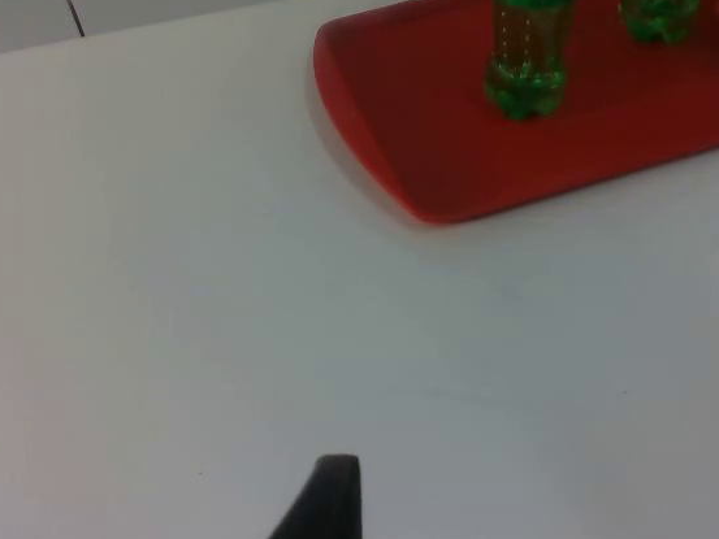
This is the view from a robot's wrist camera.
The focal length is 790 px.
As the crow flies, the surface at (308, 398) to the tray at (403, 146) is 22.0 cm.
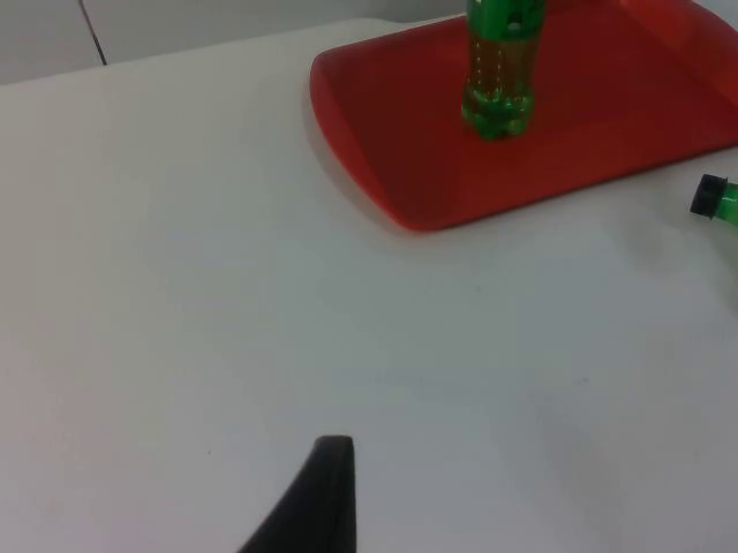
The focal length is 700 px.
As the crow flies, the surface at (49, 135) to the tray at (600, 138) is 48.2 cm.
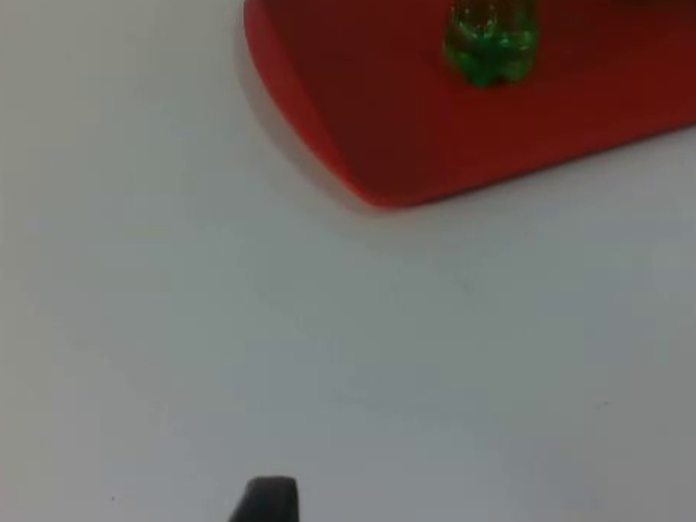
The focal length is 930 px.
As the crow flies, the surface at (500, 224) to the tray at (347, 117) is 12.6 cm.
